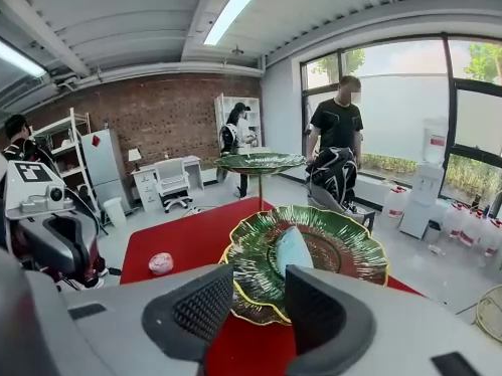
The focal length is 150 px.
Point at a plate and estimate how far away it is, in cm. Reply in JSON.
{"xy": [341, 251], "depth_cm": 18.0}
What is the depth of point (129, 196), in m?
2.359
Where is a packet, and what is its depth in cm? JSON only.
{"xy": [291, 247], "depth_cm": 16.7}
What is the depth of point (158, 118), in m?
2.574
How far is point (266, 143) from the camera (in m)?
3.944
